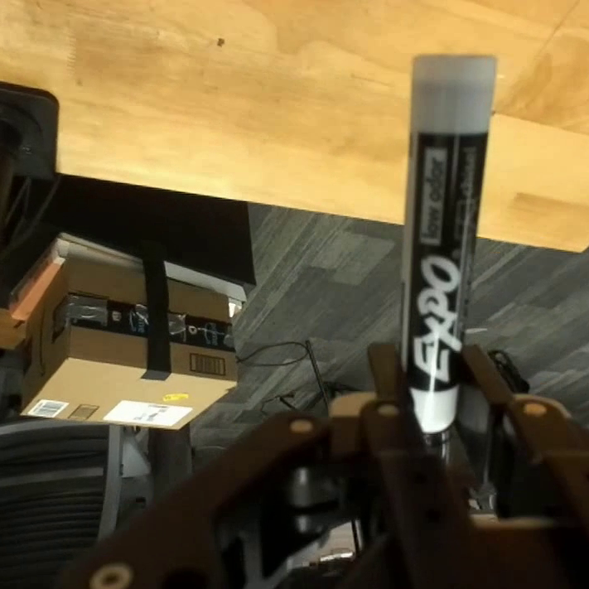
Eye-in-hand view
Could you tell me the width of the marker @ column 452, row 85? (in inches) about 0.6in
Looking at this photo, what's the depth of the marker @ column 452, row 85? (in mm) about 126mm
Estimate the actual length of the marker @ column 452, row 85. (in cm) about 9.0cm
